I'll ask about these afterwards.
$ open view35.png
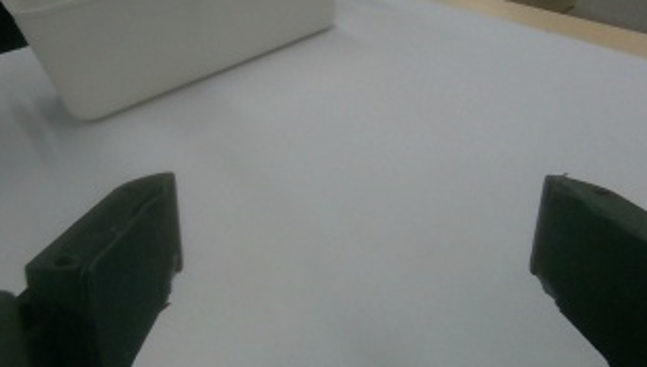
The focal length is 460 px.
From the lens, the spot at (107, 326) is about 0.07 meters away.
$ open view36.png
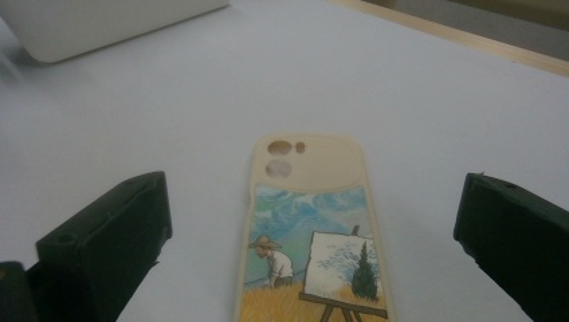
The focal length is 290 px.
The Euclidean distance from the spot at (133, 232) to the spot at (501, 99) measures 0.34 meters.
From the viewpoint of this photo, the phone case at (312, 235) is 0.17 meters away.
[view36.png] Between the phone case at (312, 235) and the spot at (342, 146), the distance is 0.08 meters.
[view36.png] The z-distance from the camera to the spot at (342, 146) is 0.22 meters.
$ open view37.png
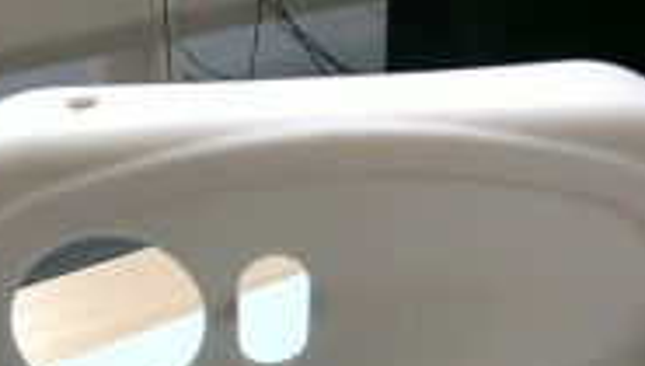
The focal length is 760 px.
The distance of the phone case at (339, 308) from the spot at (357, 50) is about 2.36 meters.
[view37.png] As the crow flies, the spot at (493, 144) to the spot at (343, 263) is 0.02 meters.
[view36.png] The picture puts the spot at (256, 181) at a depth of 0.20 meters.
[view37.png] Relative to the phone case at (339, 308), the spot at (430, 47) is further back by 1.43 meters.
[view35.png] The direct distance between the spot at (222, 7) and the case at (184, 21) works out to 0.03 meters.
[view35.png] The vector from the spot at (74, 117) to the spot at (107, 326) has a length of 0.35 meters.
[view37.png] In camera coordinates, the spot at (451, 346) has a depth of 0.08 meters.
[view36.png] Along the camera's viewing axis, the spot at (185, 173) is 0.22 meters out.
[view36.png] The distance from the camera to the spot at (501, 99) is 0.28 meters.
